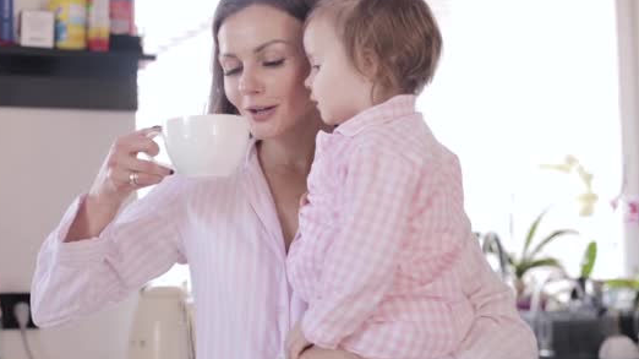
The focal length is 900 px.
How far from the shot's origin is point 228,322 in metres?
1.41

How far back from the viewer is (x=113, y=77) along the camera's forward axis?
263 centimetres

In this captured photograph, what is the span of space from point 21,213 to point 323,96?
1541 millimetres

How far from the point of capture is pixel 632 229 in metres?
4.72

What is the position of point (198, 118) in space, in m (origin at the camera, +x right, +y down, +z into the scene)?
(-0.17, -0.09, 1.28)

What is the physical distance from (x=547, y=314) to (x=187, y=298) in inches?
66.8

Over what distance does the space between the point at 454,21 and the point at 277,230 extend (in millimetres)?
3525

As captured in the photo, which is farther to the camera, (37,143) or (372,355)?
(37,143)

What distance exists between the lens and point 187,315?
8.25 ft

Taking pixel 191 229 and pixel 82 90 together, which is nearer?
pixel 191 229

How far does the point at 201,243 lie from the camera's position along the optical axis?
1.44 m

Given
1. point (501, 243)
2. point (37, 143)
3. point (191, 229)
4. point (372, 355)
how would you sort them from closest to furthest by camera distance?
1. point (372, 355)
2. point (191, 229)
3. point (37, 143)
4. point (501, 243)

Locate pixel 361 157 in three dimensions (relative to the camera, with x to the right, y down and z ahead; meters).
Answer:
(0.06, -0.03, 1.19)

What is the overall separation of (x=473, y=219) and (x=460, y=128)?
1.72 ft

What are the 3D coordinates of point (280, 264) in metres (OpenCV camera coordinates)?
(-0.06, 0.13, 1.41)

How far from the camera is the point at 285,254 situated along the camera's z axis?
143 centimetres

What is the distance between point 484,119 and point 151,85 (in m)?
1.79

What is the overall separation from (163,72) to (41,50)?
2.40 meters

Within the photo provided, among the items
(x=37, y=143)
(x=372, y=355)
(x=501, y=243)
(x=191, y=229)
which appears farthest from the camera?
(x=501, y=243)

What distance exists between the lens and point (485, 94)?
4.93 metres

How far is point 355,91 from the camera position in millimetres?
1285

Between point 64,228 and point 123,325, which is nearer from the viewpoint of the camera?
point 64,228

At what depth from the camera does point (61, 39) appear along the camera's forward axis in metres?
2.53
